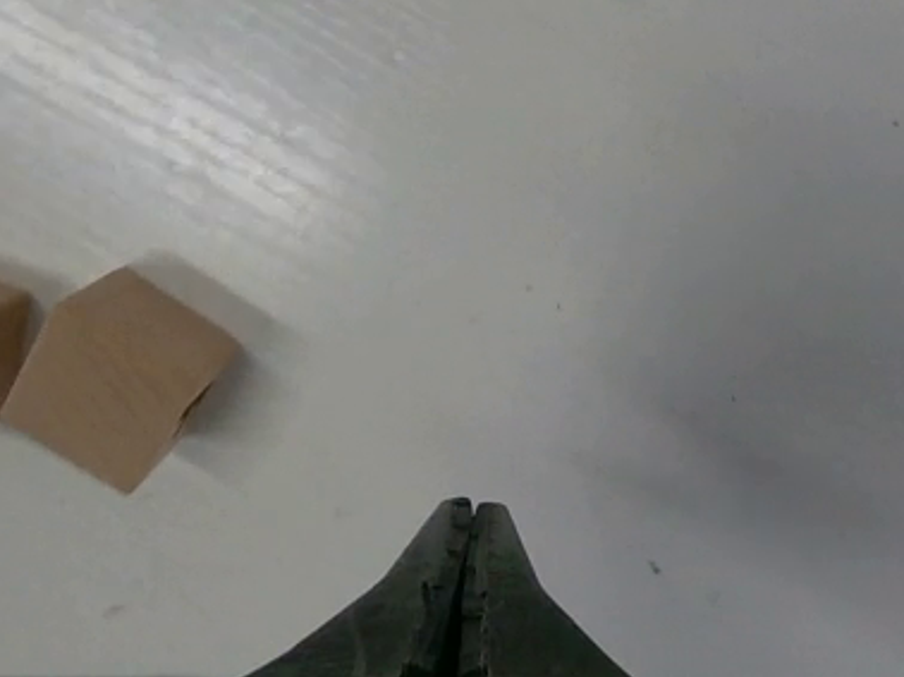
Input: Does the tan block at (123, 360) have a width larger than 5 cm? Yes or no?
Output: No.
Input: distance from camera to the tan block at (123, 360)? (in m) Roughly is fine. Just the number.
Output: 0.18
